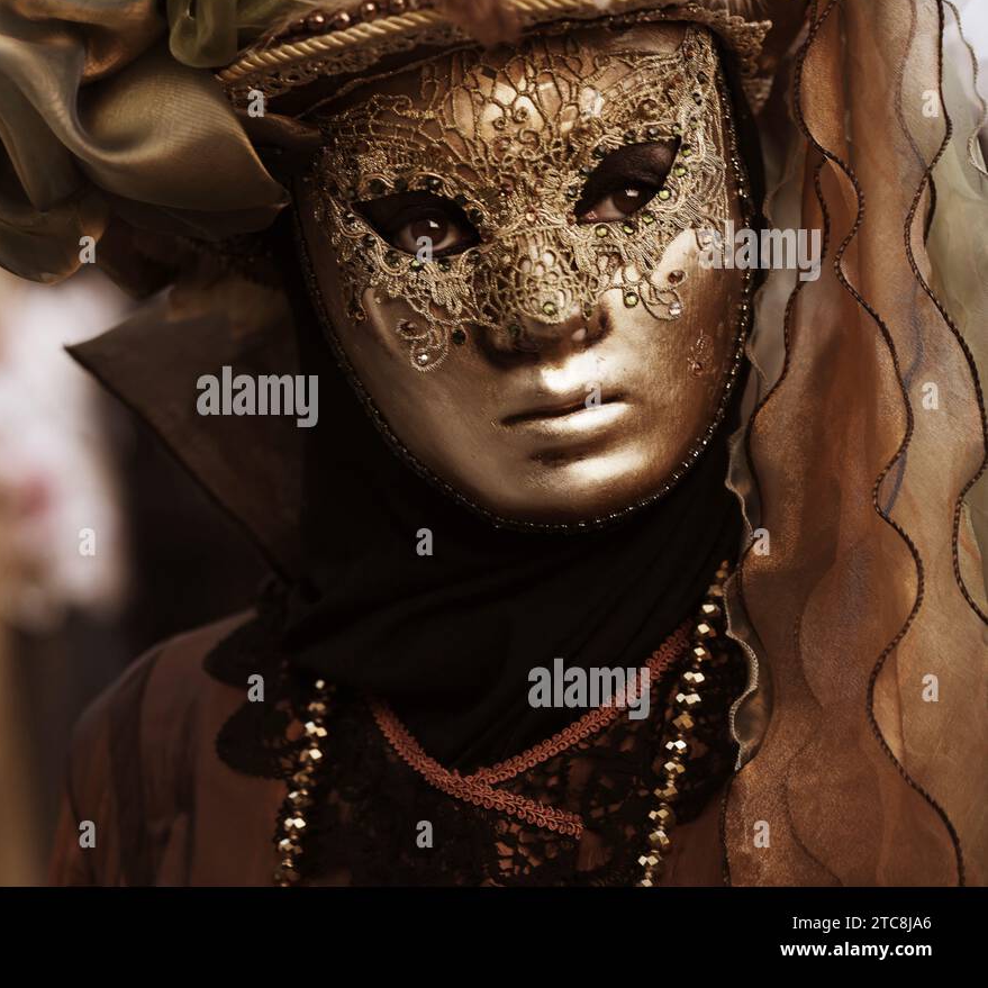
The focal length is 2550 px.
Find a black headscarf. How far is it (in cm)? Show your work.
Pixel: (477, 583)
Edge pixels: (306, 558), (687, 614)
Span in pixels = sqrt((687 - 306)**2 + (614 - 558)**2) = 385 px
True span ~ 15.7 cm
Depth = focal length * true span / span in pixels = 2550 * 15.7 / 385 = 104.0 cm
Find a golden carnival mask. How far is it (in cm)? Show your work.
Pixel: (529, 186)
Edge pixels: (331, 238), (725, 130)
Span in pixels = sqrt((725 - 331)**2 + (238 - 130)**2) = 409 px
True span ~ 15.9 cm
Depth = focal length * true span / span in pixels = 2550 * 15.9 / 409 = 99.1 cm
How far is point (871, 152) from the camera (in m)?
0.960
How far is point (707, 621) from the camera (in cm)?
100.8
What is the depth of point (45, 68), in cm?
97.5
